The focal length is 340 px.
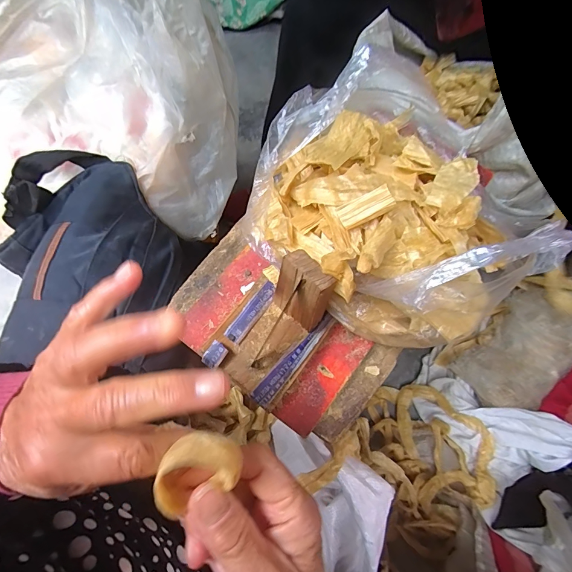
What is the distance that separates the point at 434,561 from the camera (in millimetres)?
575

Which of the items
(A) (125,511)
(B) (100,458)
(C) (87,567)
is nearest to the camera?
(B) (100,458)

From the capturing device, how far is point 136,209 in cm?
43.2

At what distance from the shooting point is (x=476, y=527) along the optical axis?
560 millimetres

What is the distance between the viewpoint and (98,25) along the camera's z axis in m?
0.455

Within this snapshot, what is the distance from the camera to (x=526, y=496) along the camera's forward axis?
22.40 inches

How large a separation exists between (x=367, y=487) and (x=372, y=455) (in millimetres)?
227

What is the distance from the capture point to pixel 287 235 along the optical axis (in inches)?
11.74

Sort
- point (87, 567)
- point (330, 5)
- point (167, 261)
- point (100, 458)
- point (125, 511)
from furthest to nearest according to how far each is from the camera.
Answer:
point (330, 5)
point (167, 261)
point (125, 511)
point (87, 567)
point (100, 458)

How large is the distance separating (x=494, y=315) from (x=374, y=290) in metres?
0.650

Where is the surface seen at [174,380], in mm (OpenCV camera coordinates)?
(-47, 40, 136)

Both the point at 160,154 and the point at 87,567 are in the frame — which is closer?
the point at 87,567

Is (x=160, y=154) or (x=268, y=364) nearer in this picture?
(x=268, y=364)

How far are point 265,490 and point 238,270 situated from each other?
9.40 inches

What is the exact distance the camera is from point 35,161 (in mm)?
414

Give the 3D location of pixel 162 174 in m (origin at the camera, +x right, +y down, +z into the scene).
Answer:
(-0.166, -0.146, 0.455)

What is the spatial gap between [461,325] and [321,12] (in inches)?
20.91

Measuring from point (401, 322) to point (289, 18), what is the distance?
0.520m

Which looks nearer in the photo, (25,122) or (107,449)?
(107,449)

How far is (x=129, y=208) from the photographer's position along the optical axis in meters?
0.426

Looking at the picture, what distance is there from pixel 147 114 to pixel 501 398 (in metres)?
0.759

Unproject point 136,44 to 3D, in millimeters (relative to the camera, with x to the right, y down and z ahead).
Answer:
(-189, -298, 439)

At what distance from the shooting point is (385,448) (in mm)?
663
